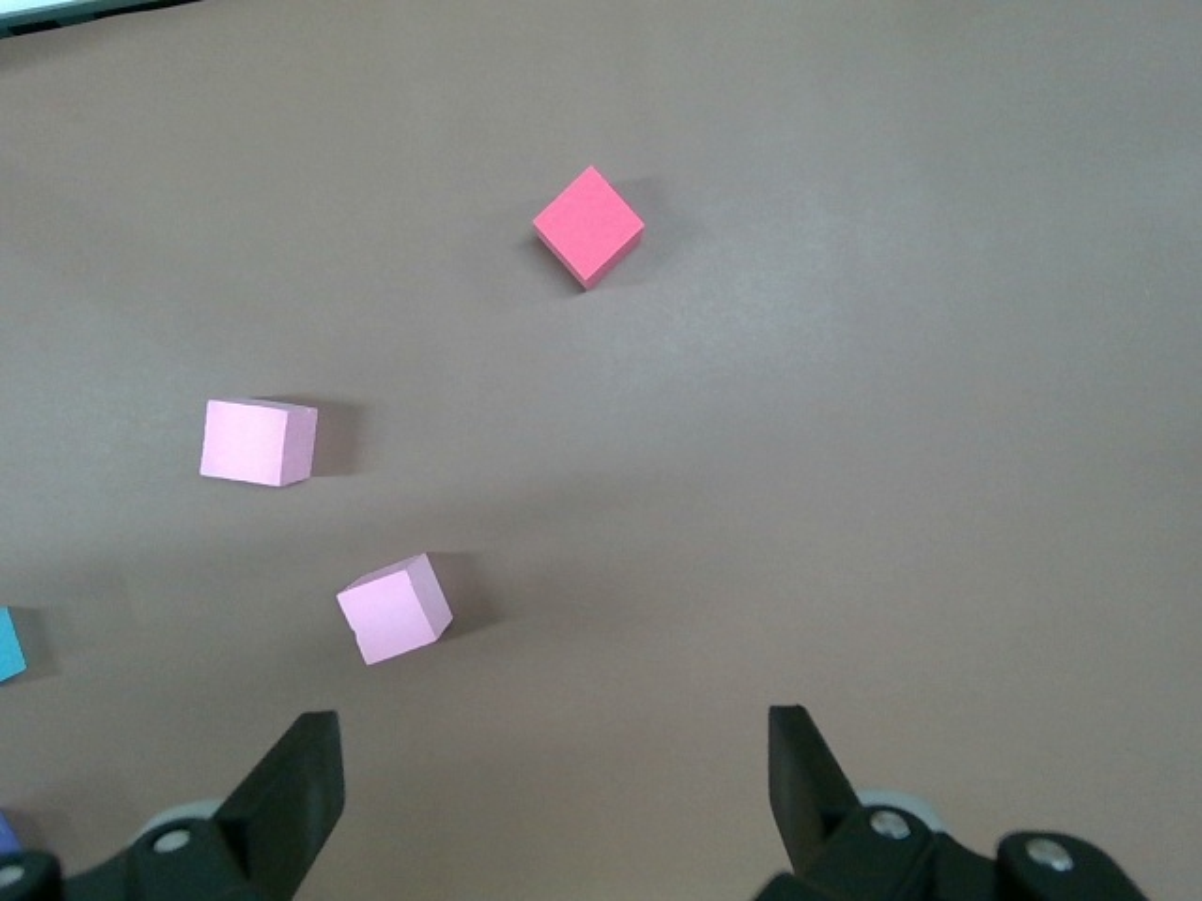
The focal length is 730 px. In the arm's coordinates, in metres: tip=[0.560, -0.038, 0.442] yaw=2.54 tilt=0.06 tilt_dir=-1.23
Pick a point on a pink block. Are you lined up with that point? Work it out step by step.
Pink block: at (590, 229)
Where the gripper would land: (612, 481)
Gap right in the image ≈ -0.011 m
Gap up in the image ≈ 0.191 m
Image right, in the arm's axes = (cos(yaw), sin(yaw)) = (cos(2.54), sin(2.54)) = (-0.824, 0.566)
Image up, in the arm's axes = (-sin(yaw), cos(yaw)) = (-0.566, -0.824)
Move = gap right × image right + gap up × image up = -0.011 × (-0.824, 0.566) + 0.191 × (-0.566, -0.824) = (-0.099, -0.164) m
New position = tip + move = (0.560, -0.038) + (-0.099, -0.164) = (0.461, -0.202) m
Length of the move = √((-0.099)² + (-0.164)²) = 0.192 m
Lined up (within 0.02 m)? 0.192 ≥ 0.02, so no
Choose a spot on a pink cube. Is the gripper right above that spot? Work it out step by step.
Pink cube: at (395, 609)
Where the gripper would land: (612, 481)
Gap right in the image ≈ -0.161 m
Gap up in the image ≈ -0.086 m
Image right, in the arm's axes = (cos(yaw), sin(yaw)) = (cos(2.54), sin(2.54)) = (-0.824, 0.566)
Image up, in the arm's axes = (-sin(yaw), cos(yaw)) = (-0.566, -0.824)
Move = gap right × image right + gap up × image up = -0.161 × (-0.824, 0.566) + (-0.086) × (-0.566, -0.824) = (0.181, -0.020) m
New position = tip + move = (0.560, -0.038) + (0.181, -0.020) = (0.741, -0.058) m
Length of the move = √(0.181² + (-0.020)²) = 0.182 m
Lined up (within 0.02 m)? 0.182 ≥ 0.02, so no
